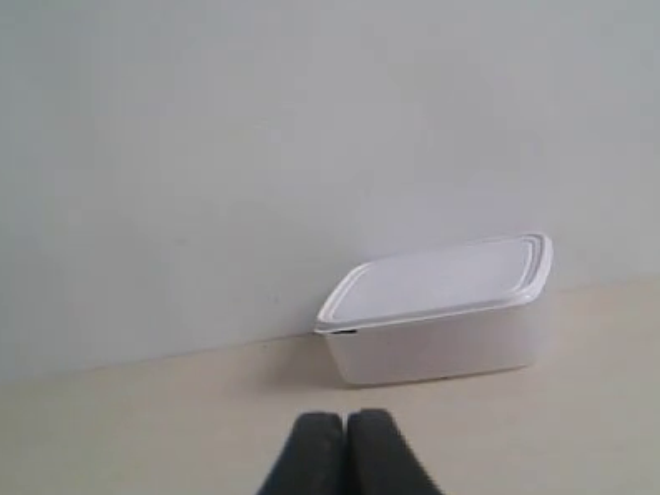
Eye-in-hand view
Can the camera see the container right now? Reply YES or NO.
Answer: YES
